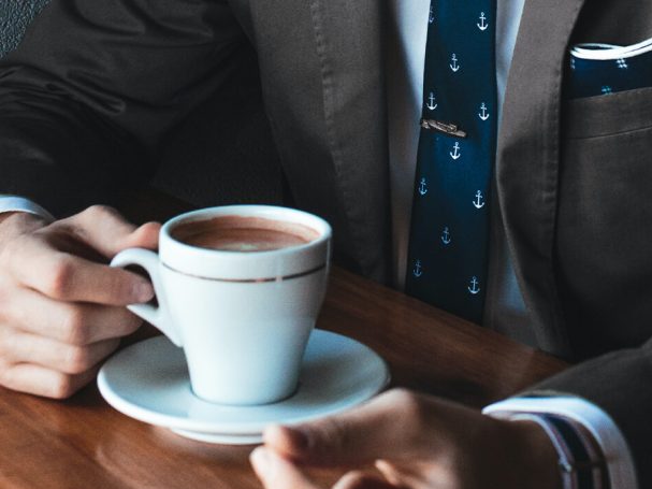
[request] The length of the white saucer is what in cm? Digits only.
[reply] 14.4
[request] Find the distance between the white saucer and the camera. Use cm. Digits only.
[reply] 80.9
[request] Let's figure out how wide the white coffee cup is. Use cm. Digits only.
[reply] 9.7
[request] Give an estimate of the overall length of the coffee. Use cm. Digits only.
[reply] 7.7
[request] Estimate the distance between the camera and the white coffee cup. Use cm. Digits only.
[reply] 81.0
